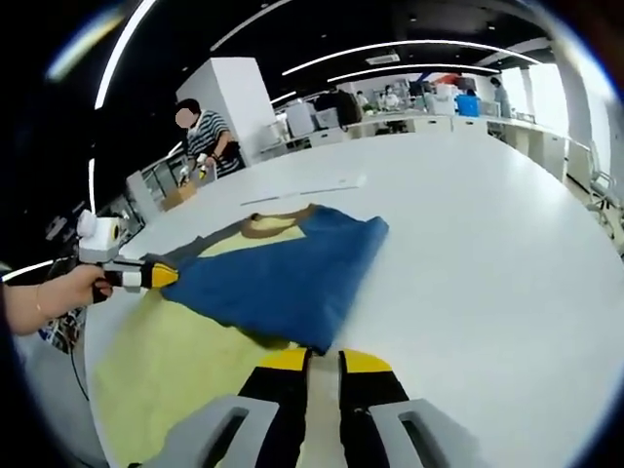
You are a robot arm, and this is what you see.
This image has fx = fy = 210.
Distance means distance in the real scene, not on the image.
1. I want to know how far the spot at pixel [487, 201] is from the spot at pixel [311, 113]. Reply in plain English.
My estimate is 245 cm.
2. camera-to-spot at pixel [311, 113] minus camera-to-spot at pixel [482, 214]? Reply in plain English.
It's 187 cm deeper.
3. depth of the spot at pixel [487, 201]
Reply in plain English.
19 cm.
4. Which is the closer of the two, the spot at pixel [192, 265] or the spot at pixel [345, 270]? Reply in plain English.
The spot at pixel [345, 270] is closer to the camera.
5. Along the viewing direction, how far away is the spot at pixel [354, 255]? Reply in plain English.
Close to 18 cm.
